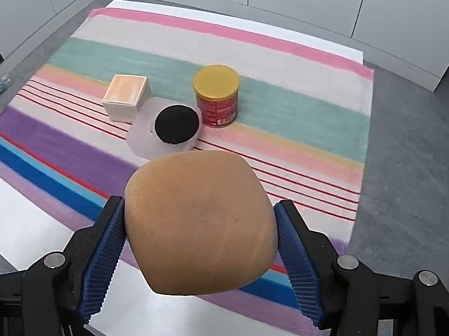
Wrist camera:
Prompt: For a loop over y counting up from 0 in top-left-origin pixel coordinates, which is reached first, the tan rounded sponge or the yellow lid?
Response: the yellow lid

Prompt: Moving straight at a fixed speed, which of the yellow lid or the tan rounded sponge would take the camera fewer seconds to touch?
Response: the tan rounded sponge

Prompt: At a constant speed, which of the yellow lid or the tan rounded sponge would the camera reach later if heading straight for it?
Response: the yellow lid

